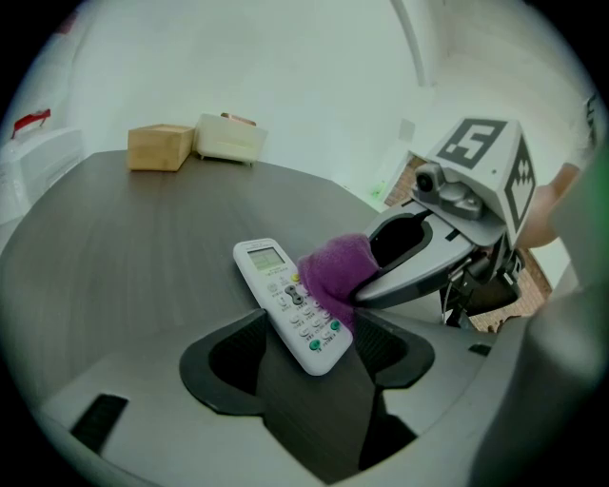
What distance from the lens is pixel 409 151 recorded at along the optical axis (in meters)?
1.209

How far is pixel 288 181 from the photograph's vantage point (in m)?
0.468

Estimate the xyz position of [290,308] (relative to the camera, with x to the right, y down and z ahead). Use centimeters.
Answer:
(-1.2, 5.1, 10.1)

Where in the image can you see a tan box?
[160, 146]

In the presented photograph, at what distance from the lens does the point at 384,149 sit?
1139 mm

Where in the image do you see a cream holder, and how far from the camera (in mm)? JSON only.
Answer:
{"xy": [231, 139], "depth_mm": 330}

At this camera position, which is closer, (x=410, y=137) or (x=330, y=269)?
(x=330, y=269)

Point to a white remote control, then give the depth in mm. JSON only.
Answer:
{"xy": [285, 300], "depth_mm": 105}

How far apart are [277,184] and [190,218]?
0.934ft

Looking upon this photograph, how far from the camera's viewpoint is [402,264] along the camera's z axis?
9.7 centimetres

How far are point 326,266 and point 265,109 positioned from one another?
622 millimetres

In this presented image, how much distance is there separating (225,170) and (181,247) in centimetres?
29.4

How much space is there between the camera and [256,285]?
107 millimetres

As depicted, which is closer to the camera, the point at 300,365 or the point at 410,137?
the point at 300,365

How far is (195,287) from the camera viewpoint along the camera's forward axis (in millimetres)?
99

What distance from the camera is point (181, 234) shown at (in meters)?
0.129

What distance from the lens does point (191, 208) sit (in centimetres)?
16.7

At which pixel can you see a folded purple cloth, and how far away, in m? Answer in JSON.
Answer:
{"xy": [335, 277], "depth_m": 0.109}

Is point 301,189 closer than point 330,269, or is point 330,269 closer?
point 330,269

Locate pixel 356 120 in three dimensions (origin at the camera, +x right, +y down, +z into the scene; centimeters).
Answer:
(30.3, -74.6, 70.7)

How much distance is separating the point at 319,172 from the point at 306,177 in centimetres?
22.1
